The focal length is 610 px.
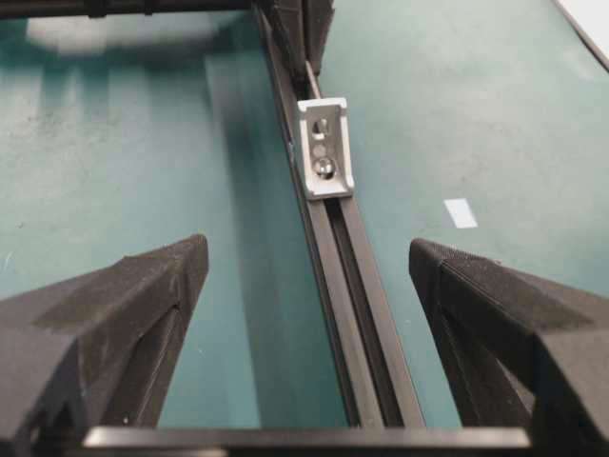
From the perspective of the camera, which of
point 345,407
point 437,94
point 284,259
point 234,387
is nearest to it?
point 345,407

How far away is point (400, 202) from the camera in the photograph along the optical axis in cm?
28.7

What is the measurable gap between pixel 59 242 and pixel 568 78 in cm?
29.7

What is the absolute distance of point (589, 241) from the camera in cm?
27.7

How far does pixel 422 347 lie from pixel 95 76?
8.99 inches

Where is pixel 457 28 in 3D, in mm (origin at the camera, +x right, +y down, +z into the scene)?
(105, -126, 389)

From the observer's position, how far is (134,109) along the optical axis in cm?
31.9

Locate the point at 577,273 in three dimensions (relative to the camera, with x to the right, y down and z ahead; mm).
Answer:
(124, 22, 265)

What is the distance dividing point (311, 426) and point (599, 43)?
1.009 ft

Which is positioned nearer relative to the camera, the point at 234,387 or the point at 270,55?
the point at 234,387

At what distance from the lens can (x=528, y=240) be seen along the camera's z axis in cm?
27.6

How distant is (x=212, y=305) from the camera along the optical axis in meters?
0.24

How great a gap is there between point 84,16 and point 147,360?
0.31 meters

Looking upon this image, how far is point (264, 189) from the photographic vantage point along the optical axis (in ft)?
0.94

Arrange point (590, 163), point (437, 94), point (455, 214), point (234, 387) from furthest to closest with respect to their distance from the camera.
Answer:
point (437, 94) > point (590, 163) > point (455, 214) > point (234, 387)

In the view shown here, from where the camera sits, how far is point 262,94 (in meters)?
0.33

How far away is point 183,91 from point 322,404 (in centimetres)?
19.1

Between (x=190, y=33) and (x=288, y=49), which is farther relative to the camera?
(x=190, y=33)

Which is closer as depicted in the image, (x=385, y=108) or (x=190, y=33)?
(x=385, y=108)

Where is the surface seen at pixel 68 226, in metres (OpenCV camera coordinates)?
(-0.100, 0.001, 0.266)

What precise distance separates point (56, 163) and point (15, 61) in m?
0.09

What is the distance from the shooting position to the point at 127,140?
0.30 m

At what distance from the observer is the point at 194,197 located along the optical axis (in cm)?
28.1
